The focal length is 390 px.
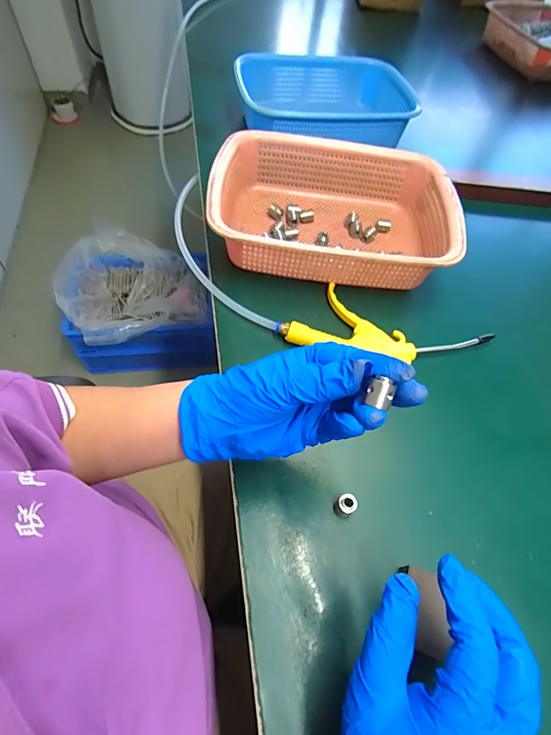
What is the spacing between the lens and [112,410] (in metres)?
0.306

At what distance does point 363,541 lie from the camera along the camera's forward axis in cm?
33.1

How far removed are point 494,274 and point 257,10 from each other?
1124 millimetres

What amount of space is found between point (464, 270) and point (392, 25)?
1.024m

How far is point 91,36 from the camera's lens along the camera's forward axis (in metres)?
2.098

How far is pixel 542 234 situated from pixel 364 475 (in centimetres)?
50.1

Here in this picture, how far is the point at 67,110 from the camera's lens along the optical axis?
205.9cm

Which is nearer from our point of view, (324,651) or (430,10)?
(324,651)

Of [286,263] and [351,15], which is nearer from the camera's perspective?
[286,263]

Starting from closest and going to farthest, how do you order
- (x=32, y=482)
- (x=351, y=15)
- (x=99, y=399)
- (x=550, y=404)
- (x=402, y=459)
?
(x=32, y=482) → (x=99, y=399) → (x=402, y=459) → (x=550, y=404) → (x=351, y=15)

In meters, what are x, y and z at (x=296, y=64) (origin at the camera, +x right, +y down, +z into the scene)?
(0.037, -0.532, 0.690)

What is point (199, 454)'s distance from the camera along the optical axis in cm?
28.6

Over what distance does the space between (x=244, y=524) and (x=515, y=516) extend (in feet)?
0.793

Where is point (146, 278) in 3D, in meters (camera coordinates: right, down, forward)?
(-0.394, -0.272, 1.201)

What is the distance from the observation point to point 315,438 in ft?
0.889

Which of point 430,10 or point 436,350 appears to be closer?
point 436,350

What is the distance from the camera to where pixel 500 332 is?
459mm

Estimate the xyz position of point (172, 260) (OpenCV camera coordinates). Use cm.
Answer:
(-32.0, -33.0, 122.1)

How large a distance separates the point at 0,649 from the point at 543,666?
361mm

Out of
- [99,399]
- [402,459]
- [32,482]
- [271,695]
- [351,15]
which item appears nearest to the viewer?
[32,482]

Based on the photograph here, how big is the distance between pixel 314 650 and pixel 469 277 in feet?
1.466

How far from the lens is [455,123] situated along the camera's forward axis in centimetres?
117.1

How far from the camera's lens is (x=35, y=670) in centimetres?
17.8
